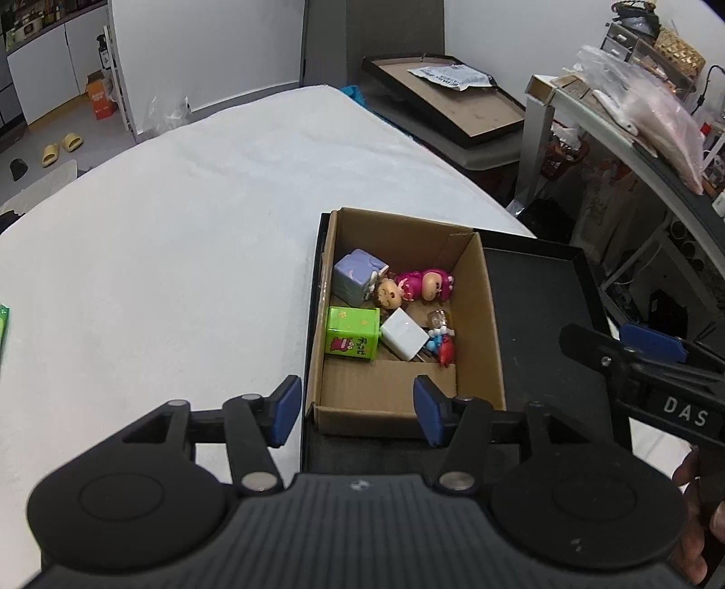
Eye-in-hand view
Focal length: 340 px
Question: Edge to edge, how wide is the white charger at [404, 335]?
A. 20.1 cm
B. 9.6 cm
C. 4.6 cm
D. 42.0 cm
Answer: C

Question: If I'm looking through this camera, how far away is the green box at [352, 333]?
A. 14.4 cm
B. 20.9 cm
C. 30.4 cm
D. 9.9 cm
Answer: C

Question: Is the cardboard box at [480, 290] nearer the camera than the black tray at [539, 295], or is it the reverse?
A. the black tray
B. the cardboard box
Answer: B

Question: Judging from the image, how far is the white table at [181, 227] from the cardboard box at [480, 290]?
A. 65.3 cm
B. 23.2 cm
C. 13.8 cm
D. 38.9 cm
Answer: D

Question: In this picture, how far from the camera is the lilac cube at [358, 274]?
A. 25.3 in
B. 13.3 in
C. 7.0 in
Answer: B

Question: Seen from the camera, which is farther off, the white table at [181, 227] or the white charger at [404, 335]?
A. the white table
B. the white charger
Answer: A

